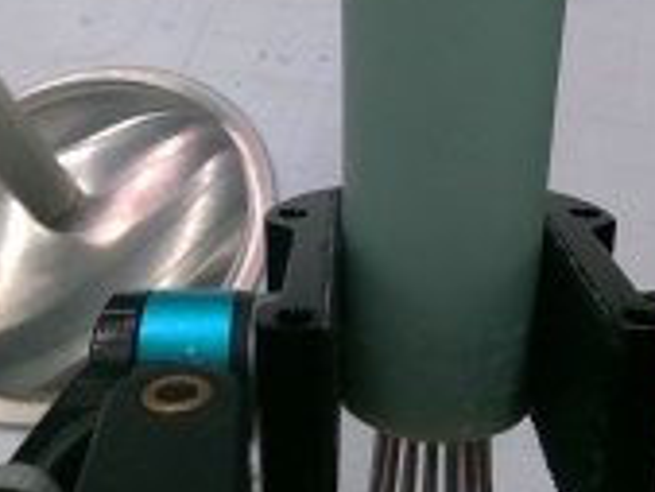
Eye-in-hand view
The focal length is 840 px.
**Question:** How much distance separates the camera from the pale green handle at column 463, row 48? Give it in millimeters. A rough figure will do.
**Answer:** 79

**Question:** How much distance separates the camera from the point at column 598, row 9? Give it in millimeters. A rough figure will do.
**Answer:** 325

**Question:** How much distance separates the camera from the point at column 629, row 385? Give it in millimeters. A rough figure will do.
**Answer:** 76

